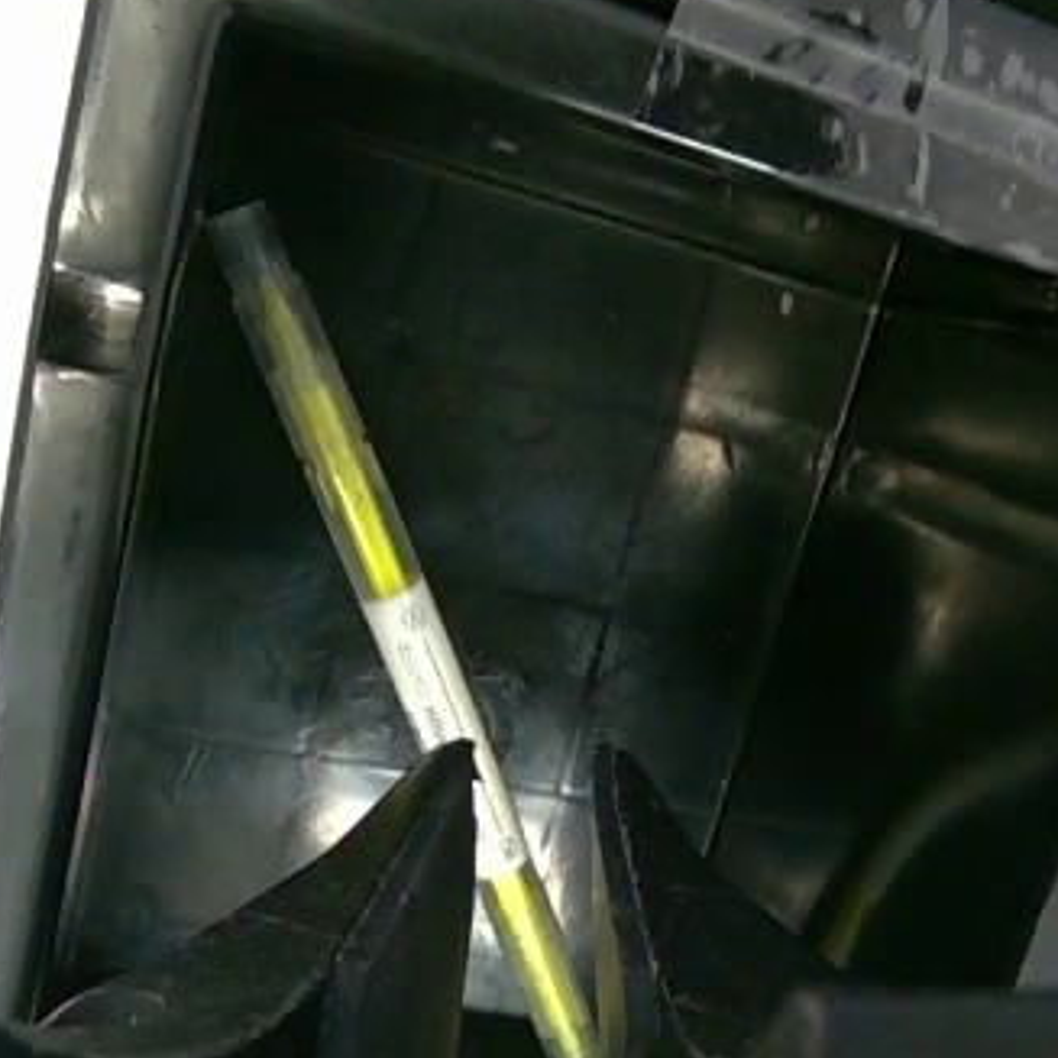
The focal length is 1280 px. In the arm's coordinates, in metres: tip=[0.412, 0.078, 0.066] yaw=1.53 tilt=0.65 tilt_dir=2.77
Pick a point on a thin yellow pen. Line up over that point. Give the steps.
Thin yellow pen: at (363, 541)
Going straight down, the gripper lands at: (480, 691)
Error right in the picture ≈ -0.016 m
Error up in the picture ≈ 0.022 m
Picture right, in the arm's axes = (cos(yaw), sin(yaw)) = (cos(1.53), sin(1.53)) = (0.041, 0.999)
Picture up, in the arm's axes = (-sin(yaw), cos(yaw)) = (-0.999, 0.041)
Move = error right · picture right + error up · picture up = -0.016 · (0.041, 0.999) + 0.022 · (-0.999, 0.041) = (-0.023, -0.015) m
Target = tip + move = (0.412, 0.078) + (-0.023, -0.015) = (0.389, 0.063) m
Length of the move = √((-0.023)² + (-0.015)²) = 0.027 m
Lined up before the move (within 0.02 m)? 0.027 ≥ 0.02, so no
